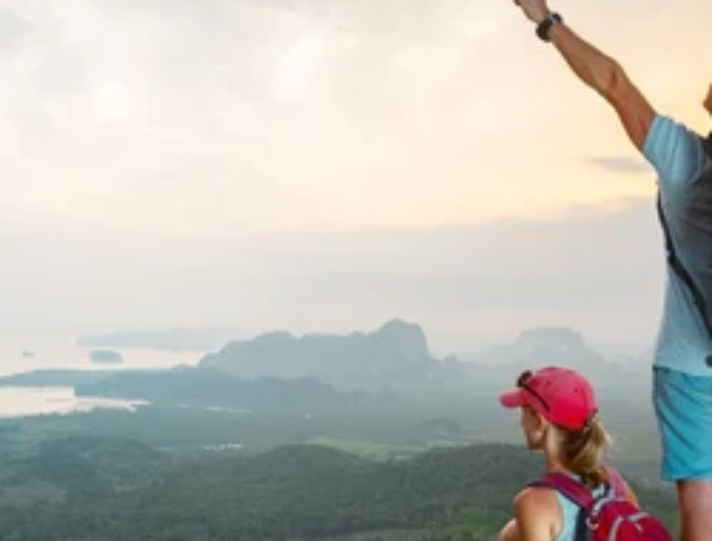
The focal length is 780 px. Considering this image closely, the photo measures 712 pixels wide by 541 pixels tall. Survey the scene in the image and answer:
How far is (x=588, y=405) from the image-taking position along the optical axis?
3.05 meters

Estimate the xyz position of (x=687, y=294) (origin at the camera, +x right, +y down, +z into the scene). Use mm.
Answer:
(1322, 112, 3210)

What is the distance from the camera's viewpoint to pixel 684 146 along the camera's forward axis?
314cm

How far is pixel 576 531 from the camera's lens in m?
2.96

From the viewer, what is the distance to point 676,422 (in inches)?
125

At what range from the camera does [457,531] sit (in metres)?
78.0

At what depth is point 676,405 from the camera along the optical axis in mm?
3202

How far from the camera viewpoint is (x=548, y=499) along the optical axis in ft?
9.42

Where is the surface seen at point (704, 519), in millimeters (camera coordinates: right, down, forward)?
(1422, 1037, 3227)

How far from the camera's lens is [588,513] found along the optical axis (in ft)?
9.56

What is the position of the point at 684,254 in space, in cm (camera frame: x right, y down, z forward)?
(129, -5, 318)

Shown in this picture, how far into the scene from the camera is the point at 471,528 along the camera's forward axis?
78273 mm
